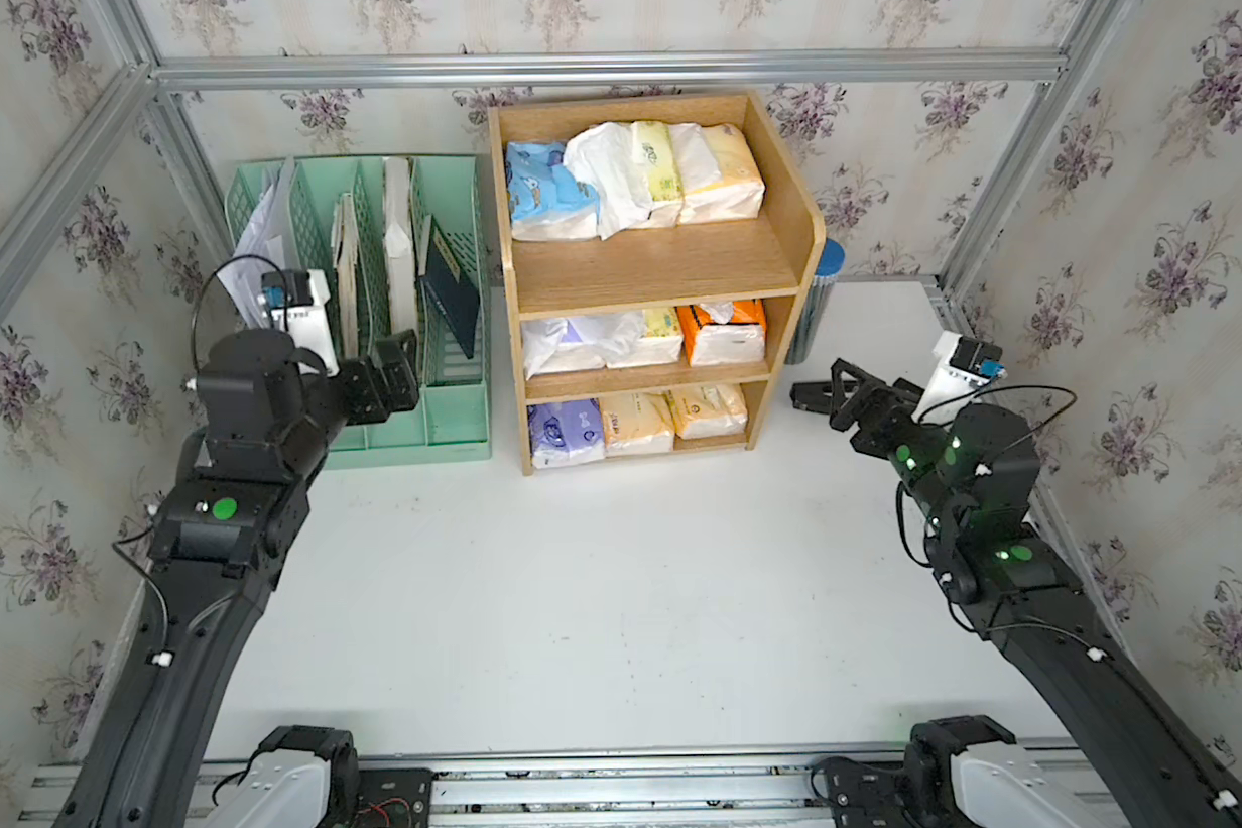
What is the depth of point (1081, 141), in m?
0.978
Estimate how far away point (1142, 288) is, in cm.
88.0
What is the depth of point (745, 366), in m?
0.899
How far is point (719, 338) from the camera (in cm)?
86.1
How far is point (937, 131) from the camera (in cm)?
107.0
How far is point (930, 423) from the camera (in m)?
0.700
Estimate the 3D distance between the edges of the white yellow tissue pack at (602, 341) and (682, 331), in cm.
10.6
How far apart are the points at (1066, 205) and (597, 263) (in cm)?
69.2
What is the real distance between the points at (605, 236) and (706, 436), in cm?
33.6
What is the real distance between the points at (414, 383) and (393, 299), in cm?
34.4
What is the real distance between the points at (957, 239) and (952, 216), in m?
0.046
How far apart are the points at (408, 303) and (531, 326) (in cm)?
21.9
